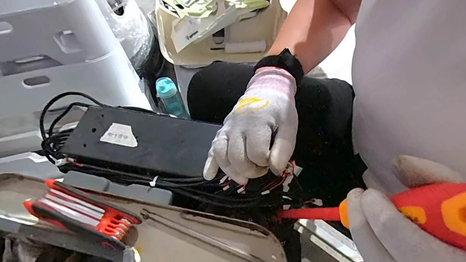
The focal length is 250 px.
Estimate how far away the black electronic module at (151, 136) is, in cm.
34.9
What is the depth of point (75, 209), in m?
0.257
